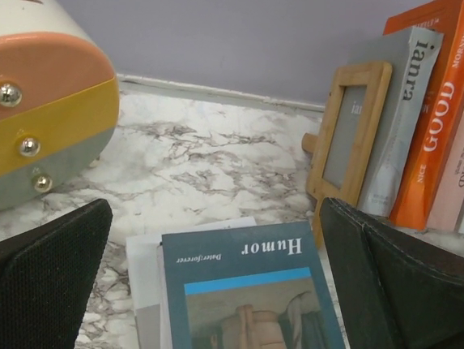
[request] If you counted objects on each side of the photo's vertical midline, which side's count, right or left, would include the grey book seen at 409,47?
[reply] right
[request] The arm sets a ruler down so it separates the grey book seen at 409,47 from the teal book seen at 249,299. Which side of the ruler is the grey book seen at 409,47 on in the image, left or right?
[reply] right
